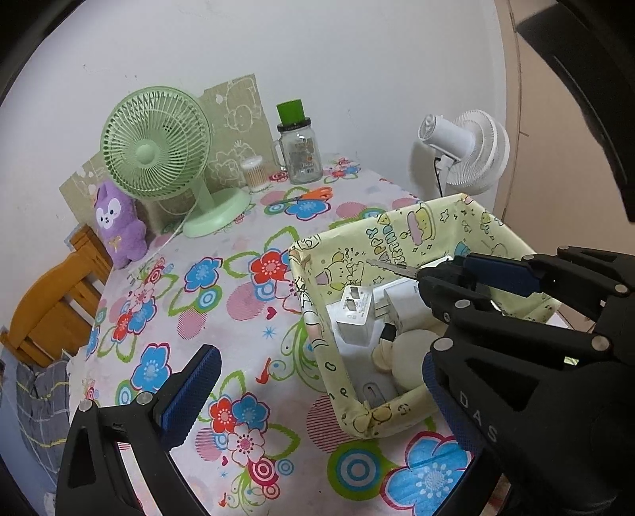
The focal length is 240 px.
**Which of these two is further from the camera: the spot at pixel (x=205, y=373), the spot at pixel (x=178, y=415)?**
The spot at pixel (x=205, y=373).

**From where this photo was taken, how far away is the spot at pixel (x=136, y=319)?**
33.0 centimeters.

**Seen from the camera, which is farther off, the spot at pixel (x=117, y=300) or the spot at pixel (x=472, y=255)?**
The spot at pixel (x=117, y=300).

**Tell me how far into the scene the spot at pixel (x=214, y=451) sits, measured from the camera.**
18.0 centimeters.

